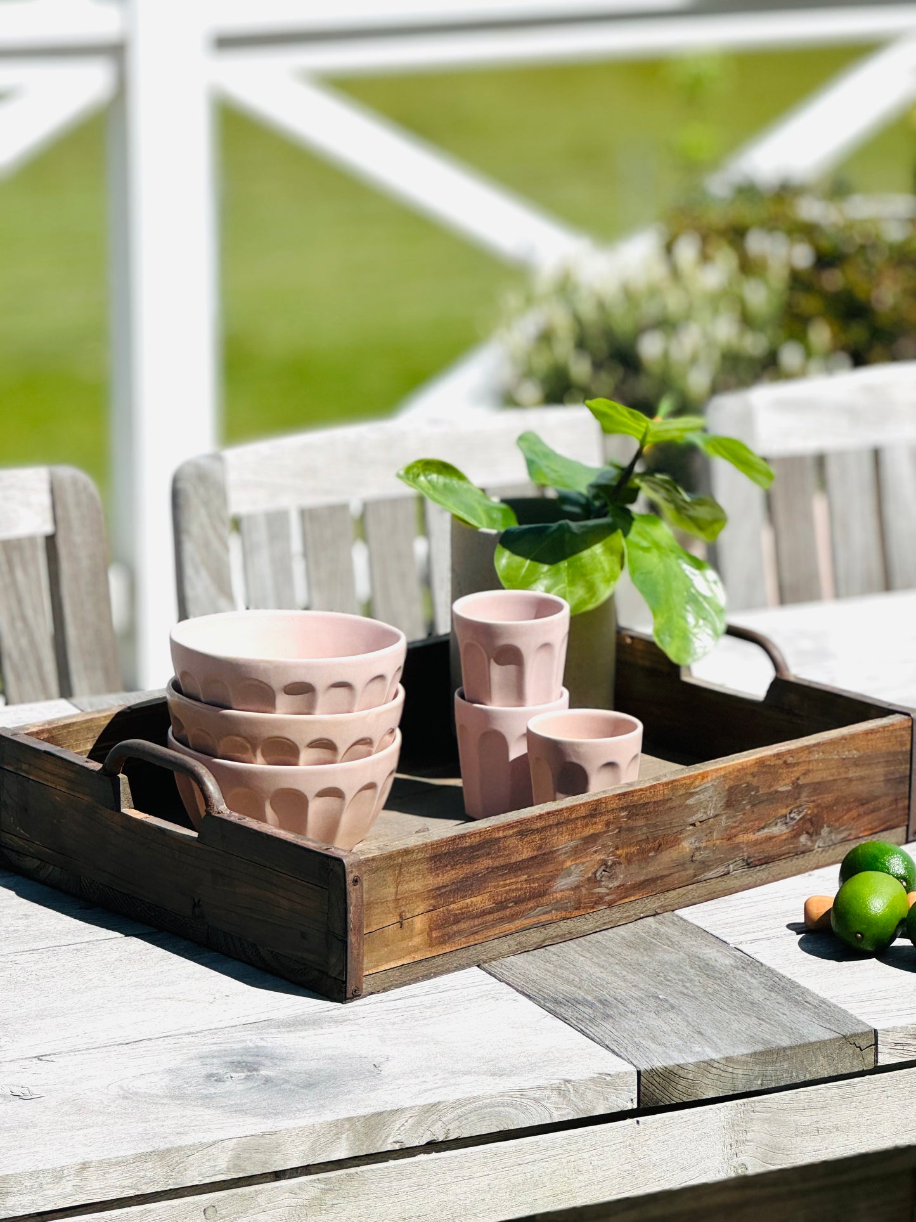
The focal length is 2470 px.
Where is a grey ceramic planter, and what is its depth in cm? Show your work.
Location: (582, 627)
Edge pixels: (452, 546), (613, 683)
Apparent size = sqrt((613 - 452)**2 + (683 - 546)**2) = 211 px
True size ~ 15.4 cm
Depth = focal length * true size / apparent size = 2470 * 15.4 / 211 = 180.3 cm
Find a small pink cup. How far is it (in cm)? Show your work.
Location: (496, 754)
Edge pixels: (486, 818), (501, 708)
Apparent size = sqrt((501 - 486)**2 + (818 - 708)**2) = 111 px
True size ~ 7.5 cm
Depth = focal length * true size / apparent size = 2470 * 7.5 / 111 = 166.9 cm
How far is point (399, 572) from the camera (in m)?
2.394
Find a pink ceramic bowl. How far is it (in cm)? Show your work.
Location: (288, 660)
Edge pixels: (174, 657), (403, 665)
Apparent size = sqrt((403 - 174)**2 + (665 - 657)**2) = 229 px
True size ~ 14.7 cm
Depth = focal length * true size / apparent size = 2470 * 14.7 / 229 = 158.6 cm
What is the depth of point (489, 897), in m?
1.526
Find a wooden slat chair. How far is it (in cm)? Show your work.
Location: (345, 513)
Edge pixels: (176, 561), (601, 444)
Apparent size = sqrt((601 - 176)**2 + (561 - 444)**2) = 441 px
True size ~ 41.9 cm
Depth = focal length * true size / apparent size = 2470 * 41.9 / 441 = 234.7 cm
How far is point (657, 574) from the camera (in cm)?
171.6
